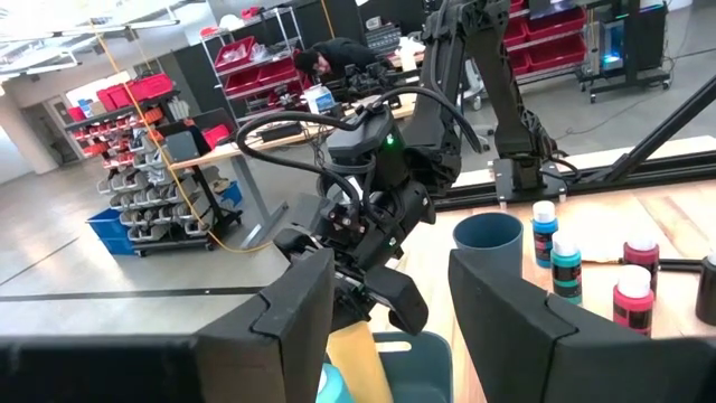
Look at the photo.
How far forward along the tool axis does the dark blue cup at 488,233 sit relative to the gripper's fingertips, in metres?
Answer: Close to 0.347 metres.
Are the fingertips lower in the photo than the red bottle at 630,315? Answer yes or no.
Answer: No.
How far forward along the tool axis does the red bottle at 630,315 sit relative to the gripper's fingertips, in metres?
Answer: Close to 0.209 metres.
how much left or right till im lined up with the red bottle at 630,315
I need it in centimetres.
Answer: Should be 26.3 centimetres right.
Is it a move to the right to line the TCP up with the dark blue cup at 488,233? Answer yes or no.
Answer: Yes
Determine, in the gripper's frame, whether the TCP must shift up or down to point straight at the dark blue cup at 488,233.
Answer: Go down.
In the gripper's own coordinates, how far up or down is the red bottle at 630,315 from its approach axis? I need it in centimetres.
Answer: Shift 17.4 centimetres down.
